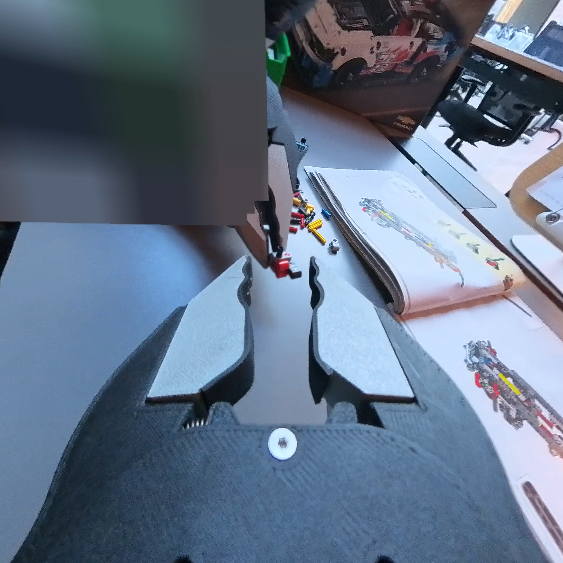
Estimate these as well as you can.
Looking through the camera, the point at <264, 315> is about 21.2 centimeters away.
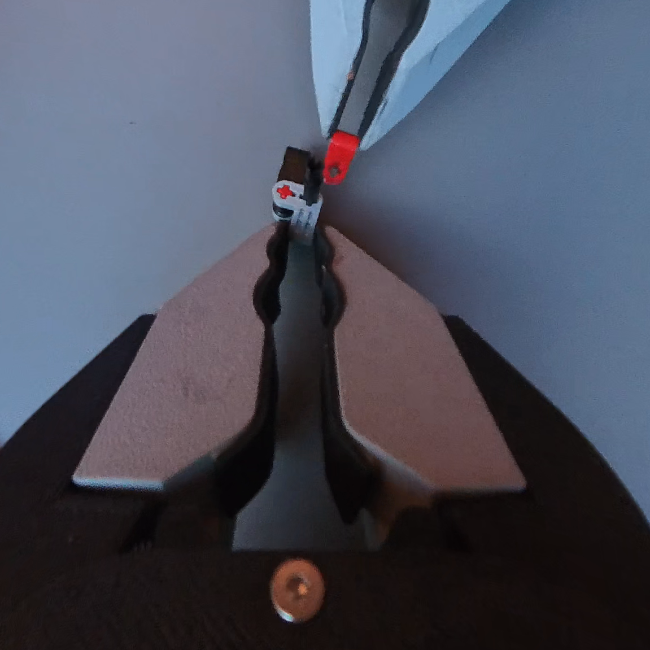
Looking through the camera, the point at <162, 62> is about 14.7 centimeters away.
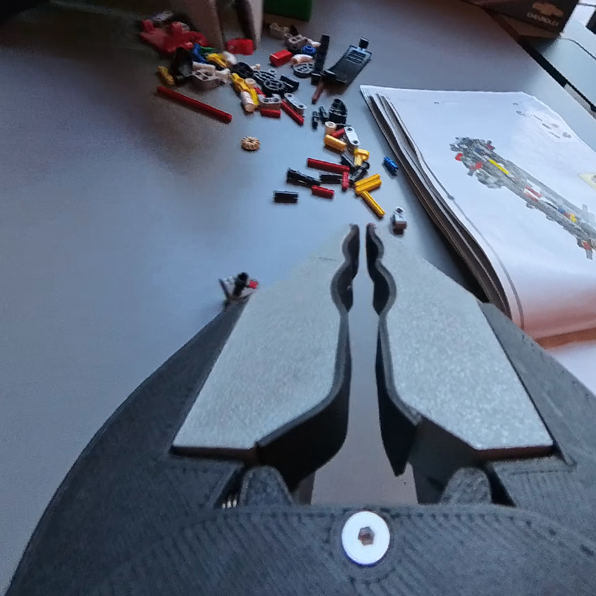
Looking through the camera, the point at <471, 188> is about 25.5 centimeters away.
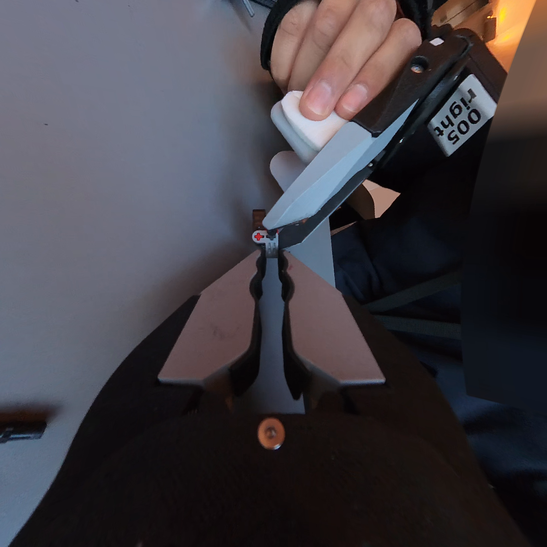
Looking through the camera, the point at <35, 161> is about 8.5 centimeters away.
